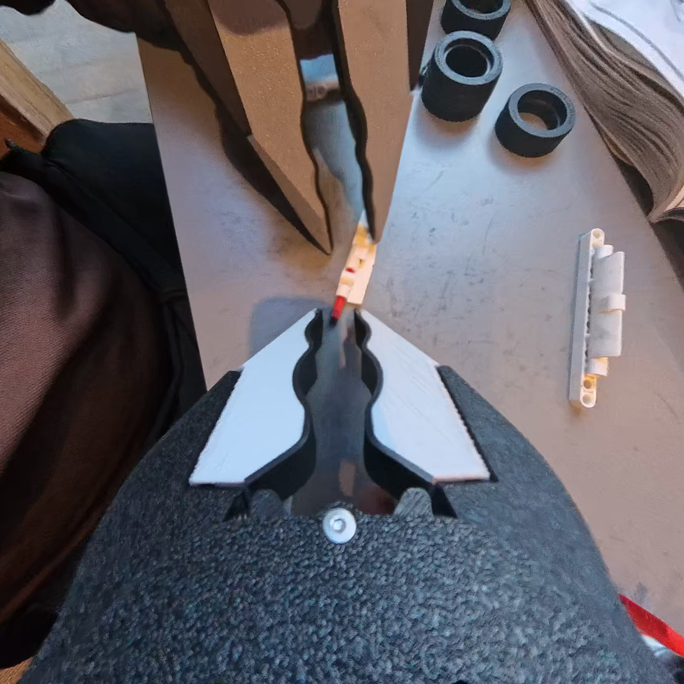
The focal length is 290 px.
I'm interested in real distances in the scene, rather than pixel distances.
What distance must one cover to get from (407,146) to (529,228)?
0.302 ft

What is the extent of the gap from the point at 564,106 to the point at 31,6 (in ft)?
1.202

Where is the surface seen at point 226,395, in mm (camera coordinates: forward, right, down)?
(85, -34, 16)

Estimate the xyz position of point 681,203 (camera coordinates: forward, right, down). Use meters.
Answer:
(0.165, 0.196, -0.080)

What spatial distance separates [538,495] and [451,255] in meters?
0.137

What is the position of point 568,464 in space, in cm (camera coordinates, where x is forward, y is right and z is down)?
(14.5, 11.4, 6.2)

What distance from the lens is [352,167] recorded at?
0.178m

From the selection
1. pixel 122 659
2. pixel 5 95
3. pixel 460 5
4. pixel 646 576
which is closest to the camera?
pixel 122 659

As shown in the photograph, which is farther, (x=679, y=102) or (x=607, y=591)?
(x=679, y=102)

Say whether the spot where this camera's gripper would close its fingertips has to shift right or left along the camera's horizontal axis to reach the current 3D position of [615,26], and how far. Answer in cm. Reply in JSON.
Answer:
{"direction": "right", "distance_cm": 16.4}

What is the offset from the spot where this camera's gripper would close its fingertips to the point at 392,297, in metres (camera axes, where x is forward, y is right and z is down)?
(0.008, 0.029, -0.011)

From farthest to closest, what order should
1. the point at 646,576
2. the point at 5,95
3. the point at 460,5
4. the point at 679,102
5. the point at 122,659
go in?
the point at 5,95, the point at 460,5, the point at 679,102, the point at 646,576, the point at 122,659

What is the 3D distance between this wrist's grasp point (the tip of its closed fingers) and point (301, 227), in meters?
0.060

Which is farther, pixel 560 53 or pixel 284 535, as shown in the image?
pixel 560 53

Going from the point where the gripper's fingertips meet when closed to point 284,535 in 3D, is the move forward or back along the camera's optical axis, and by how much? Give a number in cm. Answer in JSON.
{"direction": "back", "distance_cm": 10.3}

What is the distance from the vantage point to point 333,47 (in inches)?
4.44

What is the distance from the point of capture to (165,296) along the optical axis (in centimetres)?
26.8

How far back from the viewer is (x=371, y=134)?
4.81 inches

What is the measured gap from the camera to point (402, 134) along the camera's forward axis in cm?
12.6

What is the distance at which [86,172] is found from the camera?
0.908 feet

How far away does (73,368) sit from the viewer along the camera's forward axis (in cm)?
17.6

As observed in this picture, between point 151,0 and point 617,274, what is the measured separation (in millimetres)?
293

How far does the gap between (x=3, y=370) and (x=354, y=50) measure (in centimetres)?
21.8

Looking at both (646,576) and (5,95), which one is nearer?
(646,576)

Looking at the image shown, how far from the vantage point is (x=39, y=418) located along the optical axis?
15.5 centimetres

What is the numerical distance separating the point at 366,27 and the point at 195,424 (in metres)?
0.146

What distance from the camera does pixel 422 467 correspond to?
0.066 m
